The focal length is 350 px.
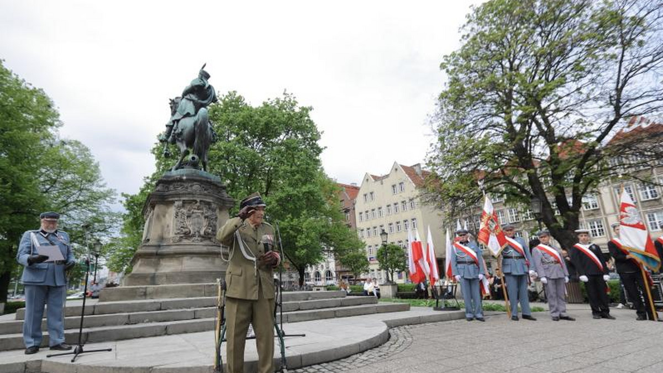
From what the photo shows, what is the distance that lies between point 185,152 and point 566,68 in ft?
53.2

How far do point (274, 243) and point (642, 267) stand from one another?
28.4ft

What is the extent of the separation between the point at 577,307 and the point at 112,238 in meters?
27.9

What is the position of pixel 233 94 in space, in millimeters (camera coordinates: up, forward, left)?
(6639, 25422, 7078)

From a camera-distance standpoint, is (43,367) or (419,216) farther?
(419,216)

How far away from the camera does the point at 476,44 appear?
1758 cm

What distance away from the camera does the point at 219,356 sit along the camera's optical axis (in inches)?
154

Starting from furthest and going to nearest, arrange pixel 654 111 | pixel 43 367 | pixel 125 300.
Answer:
pixel 654 111, pixel 125 300, pixel 43 367

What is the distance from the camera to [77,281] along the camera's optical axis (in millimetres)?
25031

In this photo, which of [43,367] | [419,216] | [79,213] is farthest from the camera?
[419,216]

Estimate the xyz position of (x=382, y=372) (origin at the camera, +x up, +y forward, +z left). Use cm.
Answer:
(-218, 411, -59)

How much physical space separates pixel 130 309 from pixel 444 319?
23.7 feet

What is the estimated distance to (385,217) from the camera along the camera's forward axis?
53.8 metres

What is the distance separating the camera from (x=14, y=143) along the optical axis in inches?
699

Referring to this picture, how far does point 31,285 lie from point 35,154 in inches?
710

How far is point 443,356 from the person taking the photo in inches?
192

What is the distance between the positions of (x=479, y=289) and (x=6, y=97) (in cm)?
2370

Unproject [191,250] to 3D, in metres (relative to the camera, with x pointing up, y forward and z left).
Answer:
(-1.73, 9.57, 3.81)

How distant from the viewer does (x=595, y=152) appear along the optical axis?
15023 mm

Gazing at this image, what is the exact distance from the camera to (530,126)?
16.1 meters

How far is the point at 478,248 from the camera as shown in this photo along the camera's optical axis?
30.6 feet

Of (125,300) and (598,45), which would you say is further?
(598,45)

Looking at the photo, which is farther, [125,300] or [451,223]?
[451,223]
